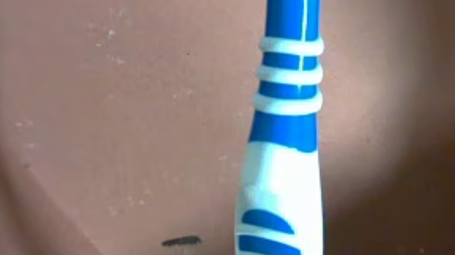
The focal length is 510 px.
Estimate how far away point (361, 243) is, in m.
0.205
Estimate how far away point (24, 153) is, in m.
0.180
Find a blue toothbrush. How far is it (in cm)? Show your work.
Pixel: (279, 208)
Edges: (243, 174), (319, 174)
Size in pixels = 319 - 243 = 76 px
Real size ≈ 1.1 cm
Depth = focal length × real size / size in pixels = 510 × 1.1 / 76 = 7.4 cm
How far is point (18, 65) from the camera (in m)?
0.169
